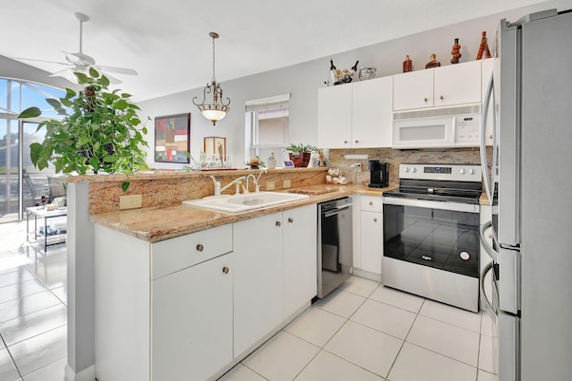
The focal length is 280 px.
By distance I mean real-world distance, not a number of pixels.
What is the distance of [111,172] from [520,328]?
2056 millimetres

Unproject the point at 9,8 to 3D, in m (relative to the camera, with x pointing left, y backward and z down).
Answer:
(3.45, -3.56, -2.28)

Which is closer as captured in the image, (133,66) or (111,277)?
(111,277)

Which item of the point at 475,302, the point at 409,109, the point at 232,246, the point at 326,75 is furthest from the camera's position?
the point at 326,75

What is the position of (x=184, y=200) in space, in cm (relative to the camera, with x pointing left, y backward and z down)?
(73, -204, 7)

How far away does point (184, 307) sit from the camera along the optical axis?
132 cm

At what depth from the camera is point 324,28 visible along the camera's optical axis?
314cm

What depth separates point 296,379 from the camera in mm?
1593

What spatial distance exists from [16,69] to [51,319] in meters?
5.83

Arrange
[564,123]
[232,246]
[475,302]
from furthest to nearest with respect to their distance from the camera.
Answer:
[475,302] → [232,246] → [564,123]

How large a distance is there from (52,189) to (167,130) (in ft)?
7.68

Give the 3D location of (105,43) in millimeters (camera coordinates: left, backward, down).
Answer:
(2595, -4086, -2127)

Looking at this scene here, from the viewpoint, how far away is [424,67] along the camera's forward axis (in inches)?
122

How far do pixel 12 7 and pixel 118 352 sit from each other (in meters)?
4.54

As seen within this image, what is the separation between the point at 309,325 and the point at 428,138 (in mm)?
2034

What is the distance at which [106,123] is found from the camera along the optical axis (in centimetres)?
153

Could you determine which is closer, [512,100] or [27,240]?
[512,100]

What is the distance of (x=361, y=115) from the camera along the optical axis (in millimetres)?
3102

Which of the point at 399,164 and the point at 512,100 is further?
the point at 399,164

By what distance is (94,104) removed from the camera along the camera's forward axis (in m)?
1.50

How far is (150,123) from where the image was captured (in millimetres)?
6961

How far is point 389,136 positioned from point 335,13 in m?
1.37

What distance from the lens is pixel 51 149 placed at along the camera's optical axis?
143cm
